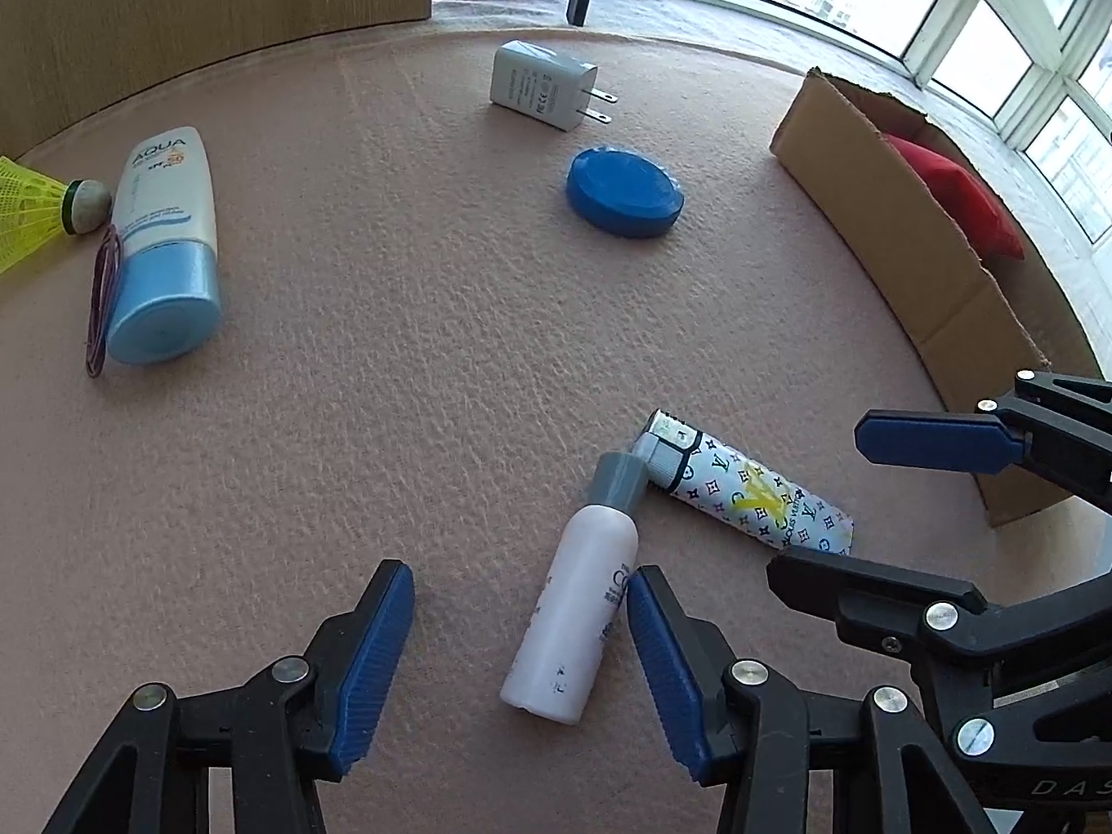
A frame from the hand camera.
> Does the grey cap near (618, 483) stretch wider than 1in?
Nope.
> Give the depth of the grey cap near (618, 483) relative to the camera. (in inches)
5.2in.
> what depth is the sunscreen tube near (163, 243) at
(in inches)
5.0in.
